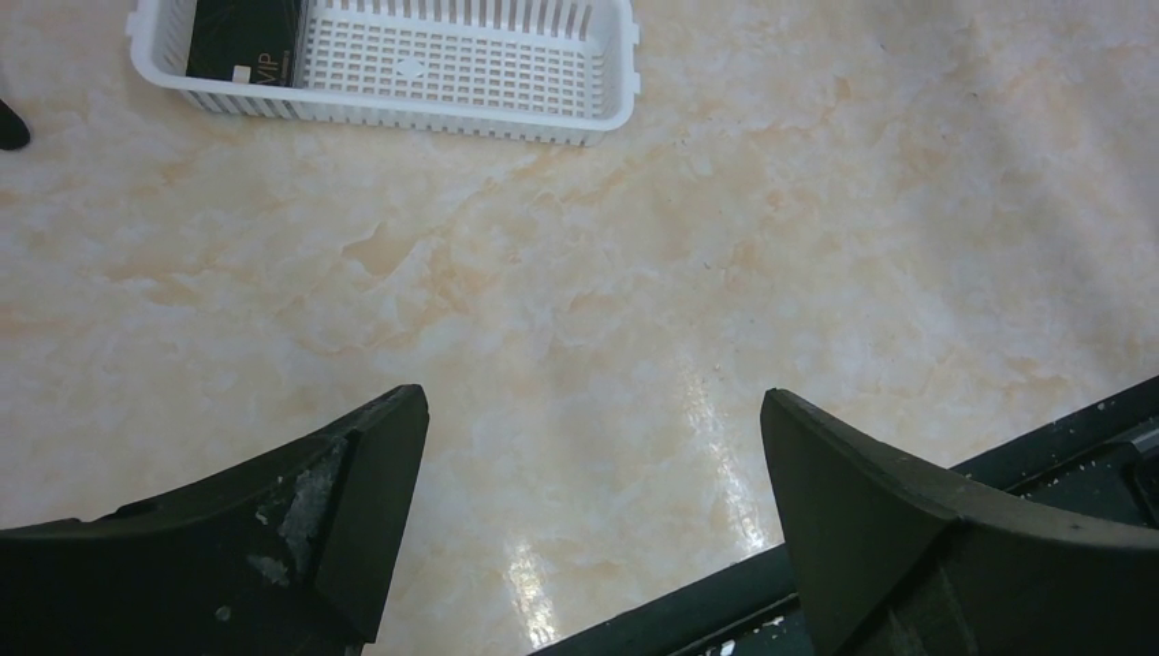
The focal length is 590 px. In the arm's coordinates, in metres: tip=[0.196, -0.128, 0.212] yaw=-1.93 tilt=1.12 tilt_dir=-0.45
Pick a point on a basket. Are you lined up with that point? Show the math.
Basket: at (513, 69)
Spot straight below the gripper: (527, 444)
Gap right in the picture ≈ -0.017 m
Gap up in the picture ≈ 0.241 m
Picture right, in the arm's axes = (cos(yaw), sin(yaw)) = (cos(-1.93), sin(-1.93)) = (-0.352, -0.936)
Picture up, in the arm's axes = (-sin(yaw), cos(yaw)) = (0.936, -0.352)
Move = gap right · picture right + gap up · picture up = -0.017 · (-0.352, -0.936) + 0.241 · (0.936, -0.352) = (0.232, -0.069) m
Goal = tip + move = (0.196, -0.128) + (0.232, -0.069) = (0.428, -0.197) m
Length of the move = √(0.232² + (-0.069)²) = 0.242 m
Lined up (within 0.02 m)? 0.242 ≥ 0.02, so no
